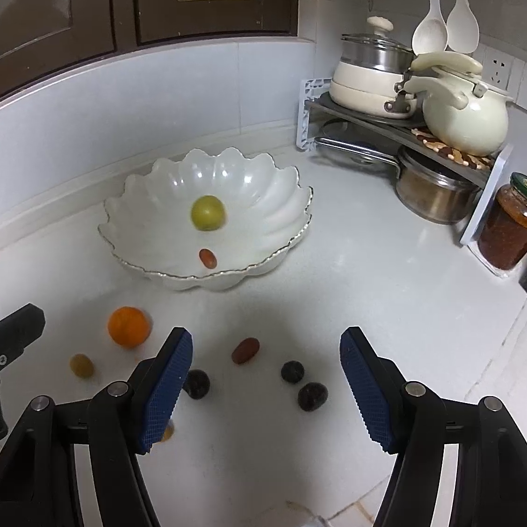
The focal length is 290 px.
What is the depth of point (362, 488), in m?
0.178
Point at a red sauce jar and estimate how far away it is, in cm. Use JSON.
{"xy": [504, 230], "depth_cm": 32.4}
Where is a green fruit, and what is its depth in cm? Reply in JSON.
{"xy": [208, 212], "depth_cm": 38.5}
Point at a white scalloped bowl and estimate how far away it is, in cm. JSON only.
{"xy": [151, 234], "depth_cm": 39.2}
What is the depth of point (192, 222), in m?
0.407
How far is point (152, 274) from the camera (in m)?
0.267
